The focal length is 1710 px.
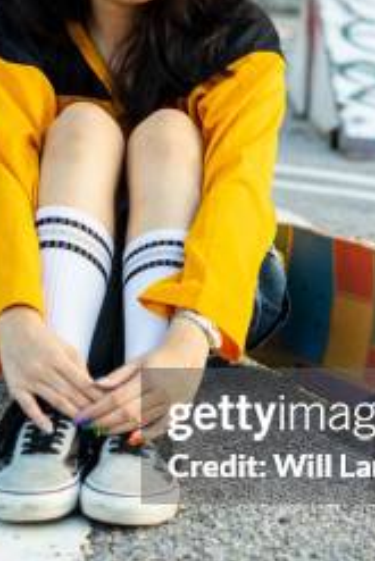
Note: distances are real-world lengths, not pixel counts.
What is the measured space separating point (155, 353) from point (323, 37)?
6768 mm

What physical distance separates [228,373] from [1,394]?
0.51 metres

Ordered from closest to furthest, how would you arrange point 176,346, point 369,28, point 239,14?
point 176,346 → point 239,14 → point 369,28

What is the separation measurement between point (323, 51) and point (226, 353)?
6.47 metres

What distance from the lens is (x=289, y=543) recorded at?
110 inches

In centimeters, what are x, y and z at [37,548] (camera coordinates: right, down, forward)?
(-24, 43, 276)

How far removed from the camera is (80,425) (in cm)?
293

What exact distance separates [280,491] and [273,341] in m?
0.72

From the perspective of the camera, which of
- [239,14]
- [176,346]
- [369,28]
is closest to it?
[176,346]

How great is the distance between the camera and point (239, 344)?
3.04 metres

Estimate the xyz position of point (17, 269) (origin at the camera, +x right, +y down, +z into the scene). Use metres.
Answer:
(-0.29, -0.02, 2.96)

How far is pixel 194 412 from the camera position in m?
3.35

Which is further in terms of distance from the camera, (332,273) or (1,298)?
(332,273)

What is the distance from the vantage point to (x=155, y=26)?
338cm

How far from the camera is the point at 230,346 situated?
3027 mm

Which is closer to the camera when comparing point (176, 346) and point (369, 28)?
point (176, 346)

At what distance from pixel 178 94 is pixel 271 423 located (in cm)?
68

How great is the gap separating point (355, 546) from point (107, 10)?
1249mm

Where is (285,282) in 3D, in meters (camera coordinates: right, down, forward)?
(0.20, 0.00, 3.48)

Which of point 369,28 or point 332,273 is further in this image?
point 369,28

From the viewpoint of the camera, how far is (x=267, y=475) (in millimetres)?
3151

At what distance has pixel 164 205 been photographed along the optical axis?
3063 mm

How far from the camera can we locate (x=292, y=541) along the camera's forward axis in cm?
280
